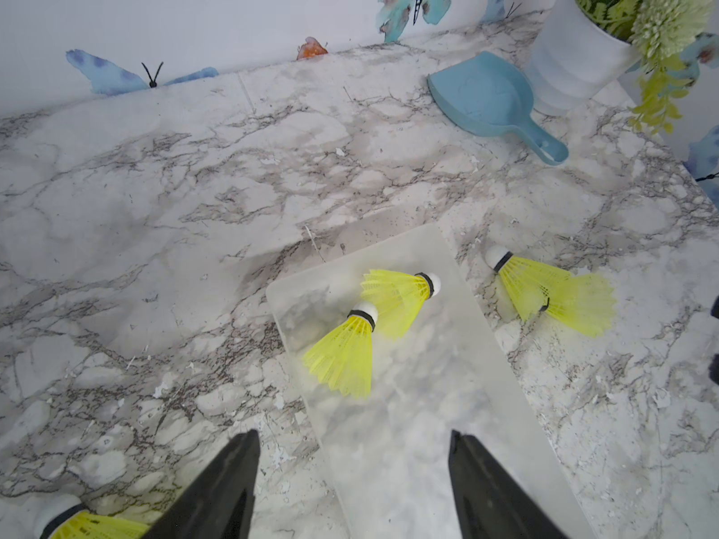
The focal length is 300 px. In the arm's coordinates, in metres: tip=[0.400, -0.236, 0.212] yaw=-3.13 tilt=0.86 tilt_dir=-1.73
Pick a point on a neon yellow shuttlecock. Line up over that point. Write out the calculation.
Neon yellow shuttlecock: at (397, 290)
Where the gripper would land: (312, 416)
Gap right in the image ≈ 0.070 m
Gap up in the image ≈ 0.099 m
Image right, in the arm's axes = (cos(yaw), sin(yaw)) = (cos(-3.13), sin(-3.13)) = (-1.000, -0.012)
Image up, in the arm's axes = (-sin(yaw), cos(yaw)) = (0.012, -1.000)
Move = gap right * image right + gap up * image up = 0.070 * (-1.000, -0.012) + 0.099 * (0.012, -1.000) = (-0.069, -0.100) m
Target = tip + move = (0.400, -0.236) + (-0.069, -0.100) = (0.331, -0.336) m
Length of the move = sqrt((-0.069)^2 + (-0.100)^2) = 0.121 m
Lined up to begin with (within 0.02 m)? 0.121 >= 0.02, so no
